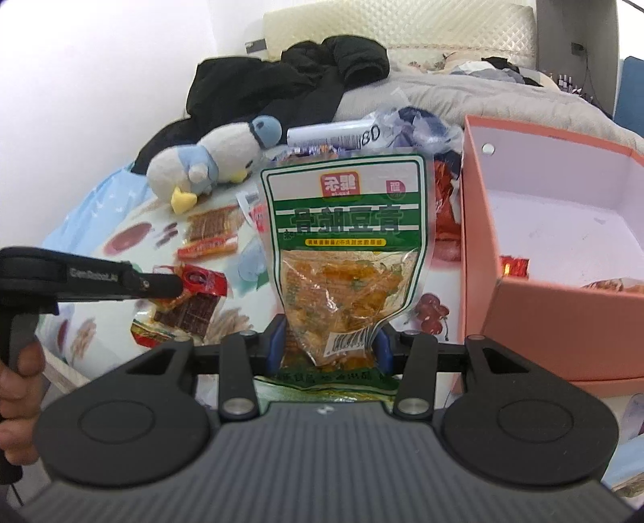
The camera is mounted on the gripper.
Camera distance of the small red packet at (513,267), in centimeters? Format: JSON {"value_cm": 25}
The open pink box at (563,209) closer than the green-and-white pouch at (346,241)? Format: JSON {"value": false}
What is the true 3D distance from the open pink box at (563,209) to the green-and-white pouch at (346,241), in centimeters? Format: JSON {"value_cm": 40}
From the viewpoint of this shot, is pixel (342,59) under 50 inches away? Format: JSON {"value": true}
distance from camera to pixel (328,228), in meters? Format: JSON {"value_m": 0.16}
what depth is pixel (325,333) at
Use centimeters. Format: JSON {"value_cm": 13}
